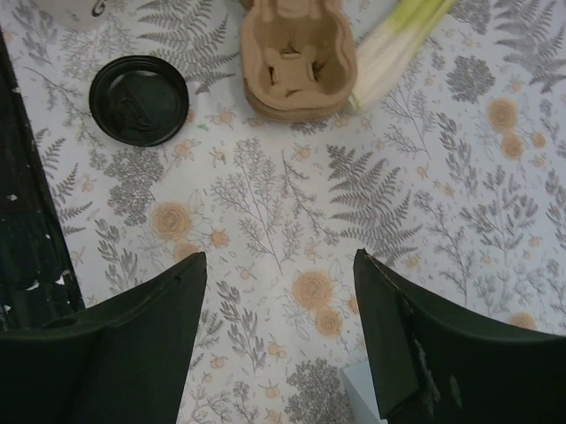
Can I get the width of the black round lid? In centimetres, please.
9.5
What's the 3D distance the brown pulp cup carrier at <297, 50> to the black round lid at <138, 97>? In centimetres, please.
17.1
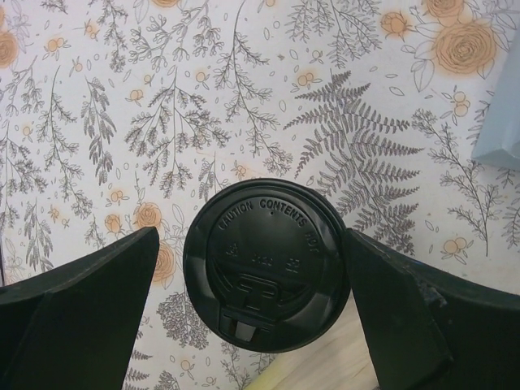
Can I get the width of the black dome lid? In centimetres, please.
7.7
